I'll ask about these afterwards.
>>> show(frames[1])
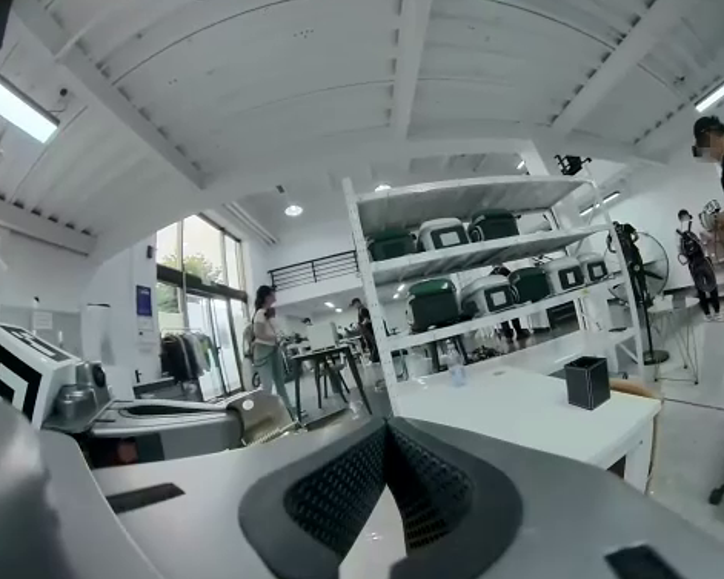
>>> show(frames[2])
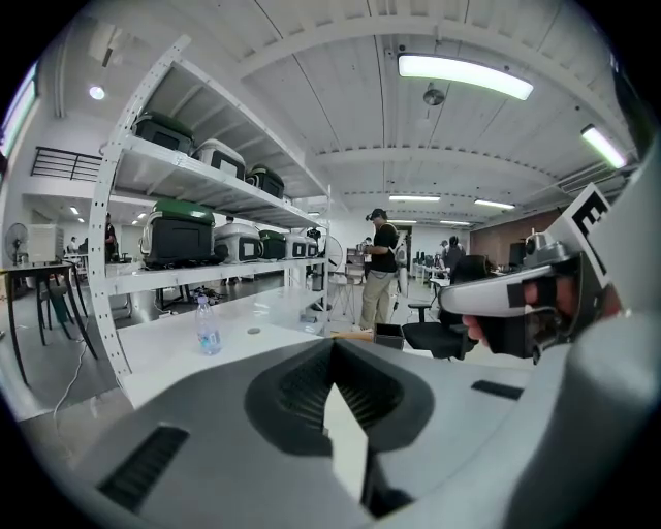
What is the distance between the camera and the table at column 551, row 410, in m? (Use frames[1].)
0.47 metres.
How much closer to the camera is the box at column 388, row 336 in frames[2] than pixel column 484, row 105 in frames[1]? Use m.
1.29 metres.
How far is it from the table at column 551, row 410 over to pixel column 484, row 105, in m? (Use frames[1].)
2.51 metres.
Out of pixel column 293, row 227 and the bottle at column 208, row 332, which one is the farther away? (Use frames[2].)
Pixel column 293, row 227.
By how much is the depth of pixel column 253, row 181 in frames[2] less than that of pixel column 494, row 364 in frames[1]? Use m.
0.60 metres.
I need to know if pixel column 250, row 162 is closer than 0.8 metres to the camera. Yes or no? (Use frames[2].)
No.
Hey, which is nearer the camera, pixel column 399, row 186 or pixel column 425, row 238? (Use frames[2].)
Pixel column 399, row 186.
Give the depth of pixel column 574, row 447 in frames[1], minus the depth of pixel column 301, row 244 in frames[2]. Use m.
-1.25 metres.
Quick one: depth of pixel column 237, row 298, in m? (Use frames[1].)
5.92 metres.
